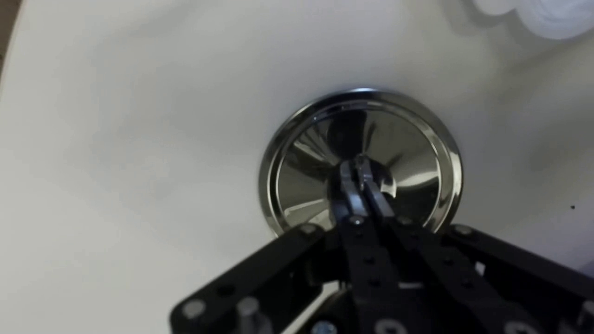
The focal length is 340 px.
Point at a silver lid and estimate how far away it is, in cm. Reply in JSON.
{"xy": [365, 121], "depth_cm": 15.9}
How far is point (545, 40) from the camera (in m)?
0.15
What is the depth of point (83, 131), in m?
0.17
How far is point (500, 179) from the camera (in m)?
0.17
